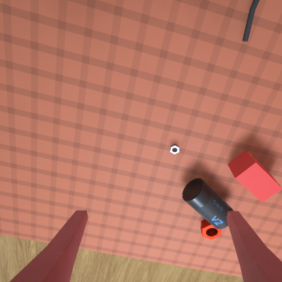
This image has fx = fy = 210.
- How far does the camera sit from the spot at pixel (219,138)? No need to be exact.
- 0.23 metres
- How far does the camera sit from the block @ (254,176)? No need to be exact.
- 0.22 metres
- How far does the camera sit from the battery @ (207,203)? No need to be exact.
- 0.23 metres
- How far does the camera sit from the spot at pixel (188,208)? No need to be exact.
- 0.28 metres
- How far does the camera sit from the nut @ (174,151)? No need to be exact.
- 0.24 metres
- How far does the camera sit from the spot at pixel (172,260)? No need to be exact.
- 0.33 metres
